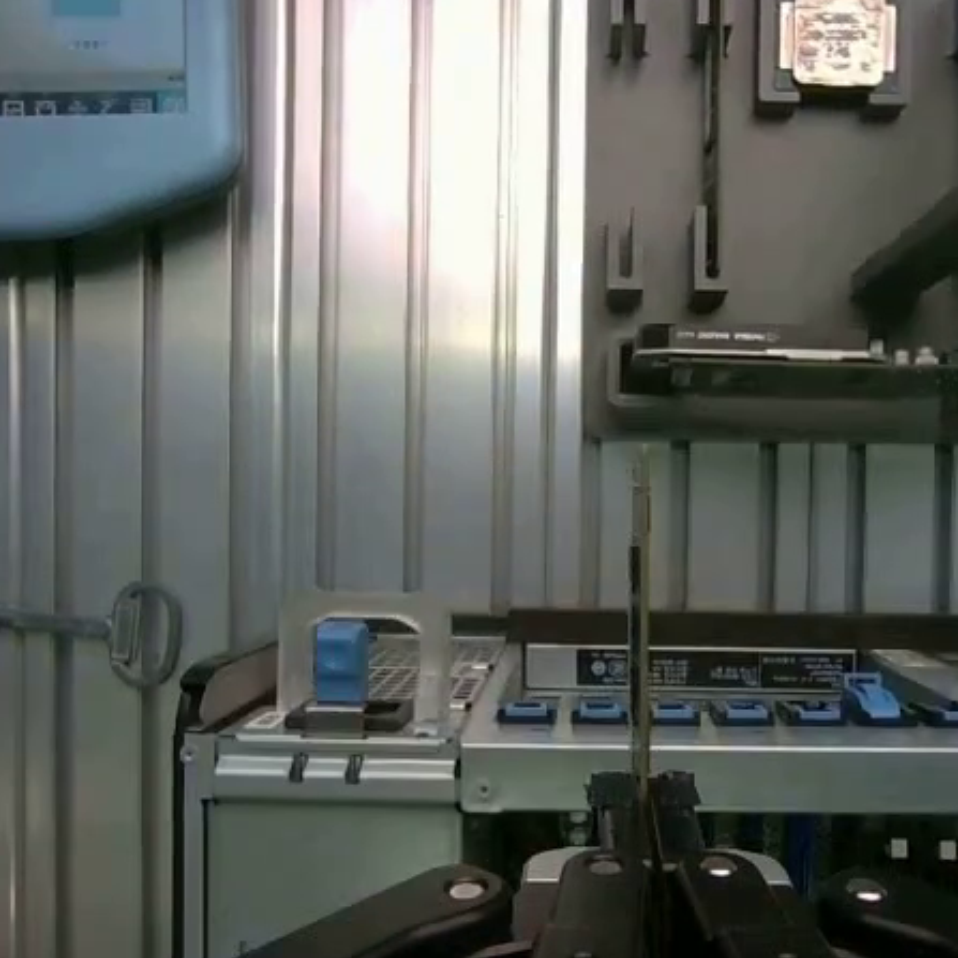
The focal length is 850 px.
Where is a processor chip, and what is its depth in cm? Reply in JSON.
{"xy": [841, 35], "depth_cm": 35.6}
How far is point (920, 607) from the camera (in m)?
0.381
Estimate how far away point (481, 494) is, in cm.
37.8
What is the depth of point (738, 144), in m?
0.369
